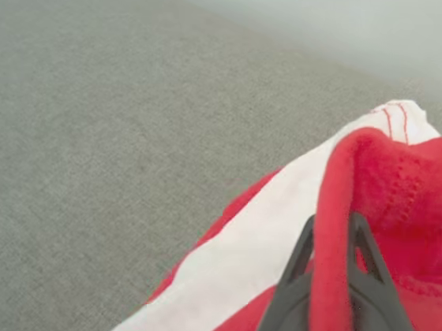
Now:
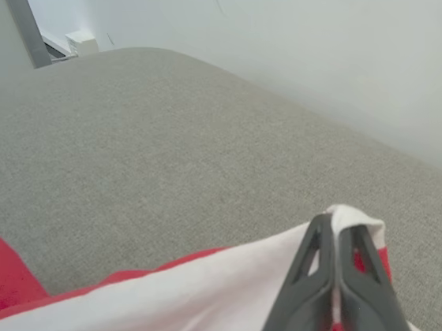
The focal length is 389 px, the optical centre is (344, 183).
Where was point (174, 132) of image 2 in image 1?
[81, 80]
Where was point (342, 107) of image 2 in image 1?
[298, 20]
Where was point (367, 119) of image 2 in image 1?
[327, 33]
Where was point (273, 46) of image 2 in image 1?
out of view
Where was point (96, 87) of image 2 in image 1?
out of view
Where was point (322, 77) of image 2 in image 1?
out of view
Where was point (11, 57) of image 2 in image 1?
out of view
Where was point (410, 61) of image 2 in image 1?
out of view
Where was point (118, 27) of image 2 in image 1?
out of view
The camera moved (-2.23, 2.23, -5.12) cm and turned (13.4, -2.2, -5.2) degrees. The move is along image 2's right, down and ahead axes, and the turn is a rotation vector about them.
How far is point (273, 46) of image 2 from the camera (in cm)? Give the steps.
Same point in image 1: out of view, so can't triangulate
Depth by eye ≈ 59.6 cm
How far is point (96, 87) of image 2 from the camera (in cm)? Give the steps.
Same point in image 1: out of view, so can't triangulate
Depth by eye ≈ 41.2 cm
